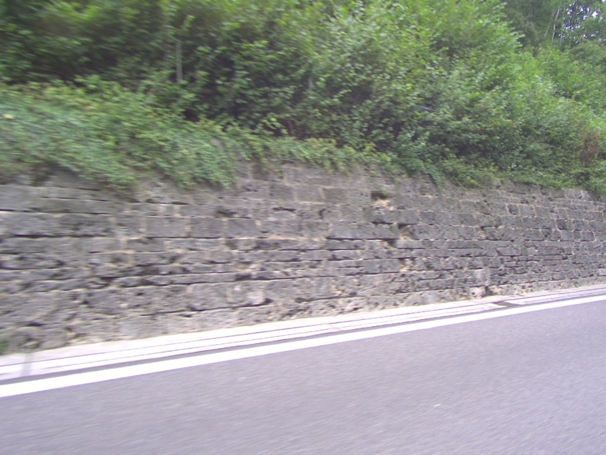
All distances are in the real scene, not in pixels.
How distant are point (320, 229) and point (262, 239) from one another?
47.5 inches

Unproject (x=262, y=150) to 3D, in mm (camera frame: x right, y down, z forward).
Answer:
(-715, -1270, 6789)

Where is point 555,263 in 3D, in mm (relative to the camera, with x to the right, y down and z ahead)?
(6948, 950, 11077)

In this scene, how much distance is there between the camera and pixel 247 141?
6.51 m

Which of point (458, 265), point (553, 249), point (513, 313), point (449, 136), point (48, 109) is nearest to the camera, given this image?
point (48, 109)

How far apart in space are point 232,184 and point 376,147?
175 inches

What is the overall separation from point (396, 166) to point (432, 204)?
1225 mm

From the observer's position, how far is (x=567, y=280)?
11106 mm

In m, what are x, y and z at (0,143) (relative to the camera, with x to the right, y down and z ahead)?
(-3.70, -0.98, 4.70)

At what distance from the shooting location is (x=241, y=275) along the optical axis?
6040 mm

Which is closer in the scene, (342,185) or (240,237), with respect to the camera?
(240,237)

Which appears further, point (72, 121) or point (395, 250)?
point (395, 250)

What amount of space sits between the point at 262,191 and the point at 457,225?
4957mm

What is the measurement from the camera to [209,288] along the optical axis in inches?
225

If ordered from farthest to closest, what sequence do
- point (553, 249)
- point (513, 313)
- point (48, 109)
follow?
point (553, 249) > point (513, 313) > point (48, 109)

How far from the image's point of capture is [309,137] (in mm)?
9013

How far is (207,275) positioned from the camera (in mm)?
5684

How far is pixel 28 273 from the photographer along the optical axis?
455 cm

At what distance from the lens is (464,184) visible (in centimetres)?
978

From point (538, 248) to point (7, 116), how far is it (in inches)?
466

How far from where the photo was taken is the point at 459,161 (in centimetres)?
985

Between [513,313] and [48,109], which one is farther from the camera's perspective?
[513,313]

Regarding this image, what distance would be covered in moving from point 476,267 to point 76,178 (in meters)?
8.17
